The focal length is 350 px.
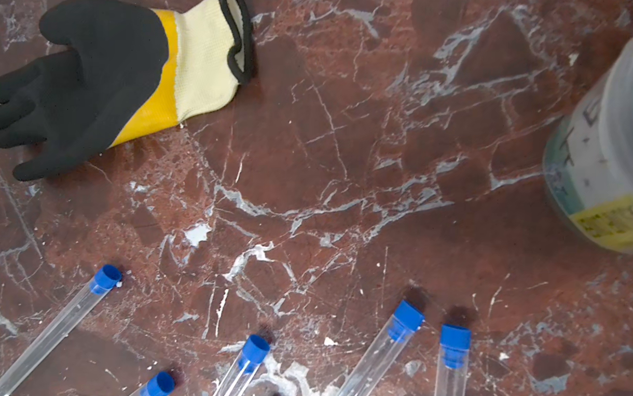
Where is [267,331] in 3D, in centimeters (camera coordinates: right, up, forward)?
(-3.3, -8.4, 22.6)

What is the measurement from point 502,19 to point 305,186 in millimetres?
148

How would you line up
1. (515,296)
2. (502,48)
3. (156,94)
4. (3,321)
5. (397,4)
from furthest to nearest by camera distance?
1. (3,321)
2. (156,94)
3. (397,4)
4. (502,48)
5. (515,296)

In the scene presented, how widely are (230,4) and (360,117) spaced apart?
4.73 inches

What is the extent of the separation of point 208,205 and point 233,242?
0.106 feet

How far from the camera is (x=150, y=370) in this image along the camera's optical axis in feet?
0.807

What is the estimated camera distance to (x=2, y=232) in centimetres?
30.8

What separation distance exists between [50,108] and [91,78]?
37mm

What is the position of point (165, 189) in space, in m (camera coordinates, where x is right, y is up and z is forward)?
(-0.115, 0.005, 0.266)

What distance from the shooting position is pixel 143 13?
27.4 centimetres

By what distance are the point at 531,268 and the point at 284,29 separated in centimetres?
21.3

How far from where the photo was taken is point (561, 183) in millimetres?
179

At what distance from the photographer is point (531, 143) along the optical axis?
20.2 centimetres

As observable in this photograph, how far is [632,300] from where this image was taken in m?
0.175

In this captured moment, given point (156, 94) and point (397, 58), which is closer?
point (397, 58)

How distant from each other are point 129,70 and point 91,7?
5.6 centimetres

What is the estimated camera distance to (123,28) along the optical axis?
0.275m

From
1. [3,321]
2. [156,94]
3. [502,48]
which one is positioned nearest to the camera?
[502,48]

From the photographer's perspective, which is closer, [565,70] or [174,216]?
[565,70]

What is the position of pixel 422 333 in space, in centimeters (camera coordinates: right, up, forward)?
(6.2, -7.5, 19.9)

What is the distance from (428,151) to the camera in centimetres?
21.7

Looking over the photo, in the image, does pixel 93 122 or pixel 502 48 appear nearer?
pixel 502 48

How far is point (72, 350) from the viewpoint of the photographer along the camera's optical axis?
0.878 feet
